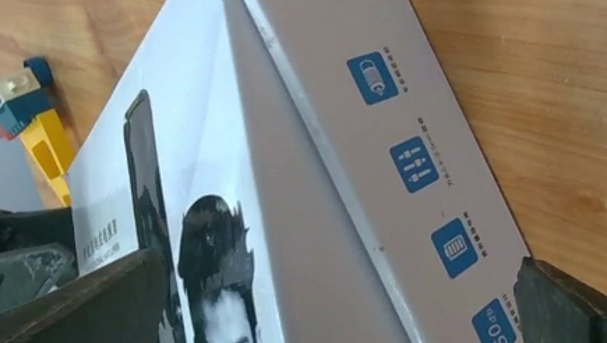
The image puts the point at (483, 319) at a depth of one hundred eighty-two millimetres.
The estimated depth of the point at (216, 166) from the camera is one hundred eighty-three millimetres.
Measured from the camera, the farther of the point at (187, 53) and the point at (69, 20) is the point at (69, 20).
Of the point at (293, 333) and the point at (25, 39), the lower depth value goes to the point at (293, 333).
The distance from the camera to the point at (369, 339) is one hundred sixty-five millimetres.
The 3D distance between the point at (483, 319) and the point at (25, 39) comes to five hundred twenty-five millimetres.
